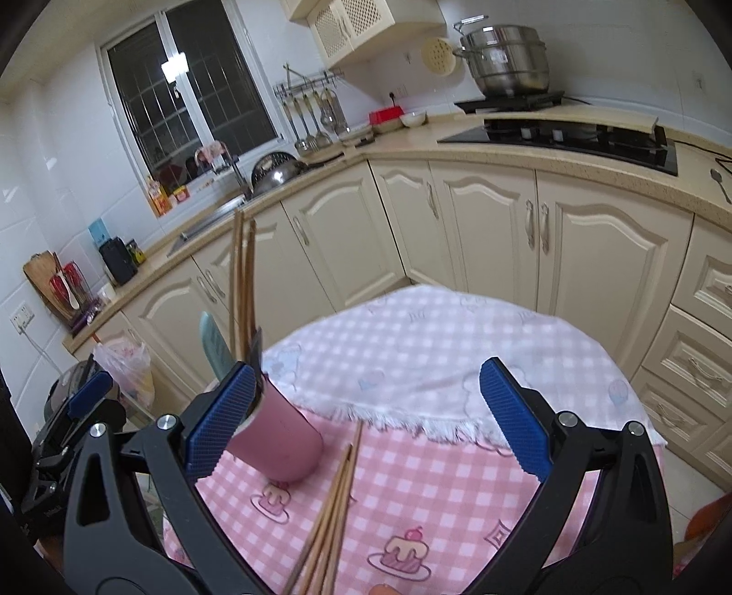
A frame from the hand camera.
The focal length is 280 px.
From the viewpoint of this photo, the spot at (191,429) is 6.3 cm away.
Along the camera's viewing axis, the spot at (550,300) is 72.0 cm out.
The spot at (284,137) sits 153.3 cm from the camera.
Between the spot at (188,141) and the spot at (523,405), the one that comes first in depth is the spot at (523,405).
The camera depth at the spot at (204,368) is 114.9 cm.
The camera is separated from the spot at (208,127) by 130.1 cm.
